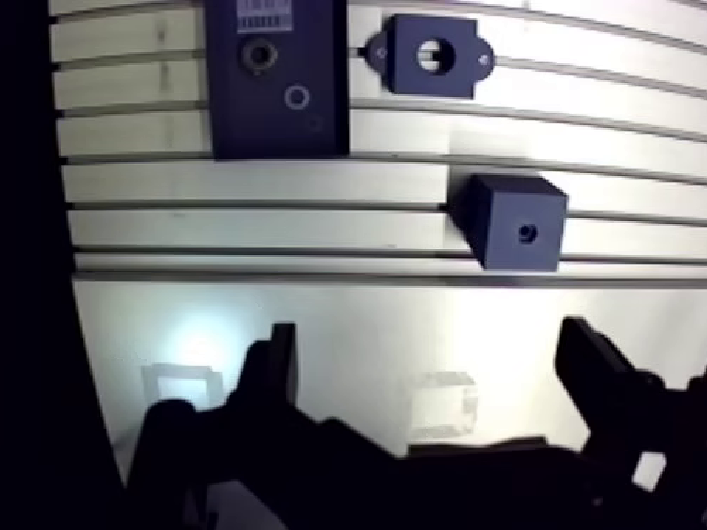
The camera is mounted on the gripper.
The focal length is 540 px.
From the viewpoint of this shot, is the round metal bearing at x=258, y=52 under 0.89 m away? Yes.
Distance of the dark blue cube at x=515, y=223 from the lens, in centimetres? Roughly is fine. I'd estimate 47 cm.
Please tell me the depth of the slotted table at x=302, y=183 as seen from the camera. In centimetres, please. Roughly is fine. 52 cm from the camera.
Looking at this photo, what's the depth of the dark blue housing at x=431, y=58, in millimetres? It's about 479 mm away.
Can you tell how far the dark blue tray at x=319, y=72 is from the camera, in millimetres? Maybe 472 mm.
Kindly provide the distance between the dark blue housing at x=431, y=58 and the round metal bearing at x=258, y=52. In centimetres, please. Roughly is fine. It's about 16 cm.
